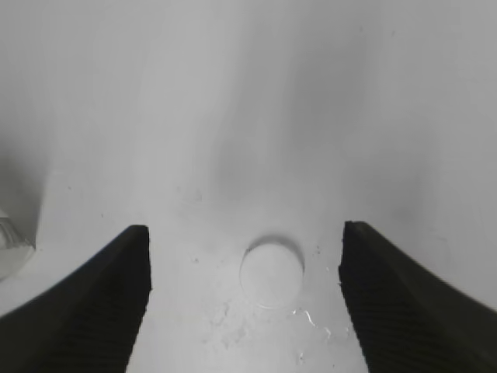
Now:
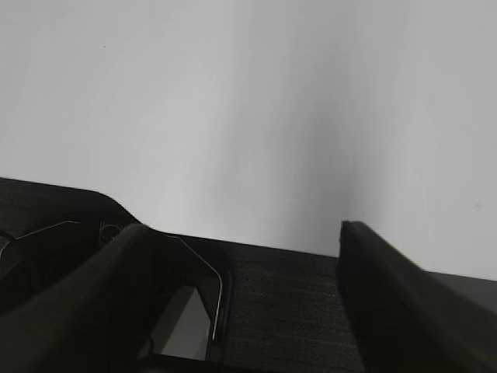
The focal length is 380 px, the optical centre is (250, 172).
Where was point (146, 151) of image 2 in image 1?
out of view
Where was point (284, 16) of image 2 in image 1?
out of view
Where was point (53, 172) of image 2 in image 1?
out of view
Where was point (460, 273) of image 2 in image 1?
out of view
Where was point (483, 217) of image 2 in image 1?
out of view
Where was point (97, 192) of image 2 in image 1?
out of view
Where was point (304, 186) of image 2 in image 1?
out of view
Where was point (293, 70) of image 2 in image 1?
out of view
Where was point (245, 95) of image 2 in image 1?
out of view
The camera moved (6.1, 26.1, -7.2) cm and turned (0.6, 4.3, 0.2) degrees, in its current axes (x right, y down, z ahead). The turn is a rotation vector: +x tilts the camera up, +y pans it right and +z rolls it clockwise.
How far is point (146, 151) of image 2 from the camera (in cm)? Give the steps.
In image 1: out of view, so can't triangulate
Depth by eye ≈ 30.5 cm
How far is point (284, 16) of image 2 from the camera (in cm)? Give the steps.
In image 1: out of view, so can't triangulate
Depth by eye ≈ 30.7 cm
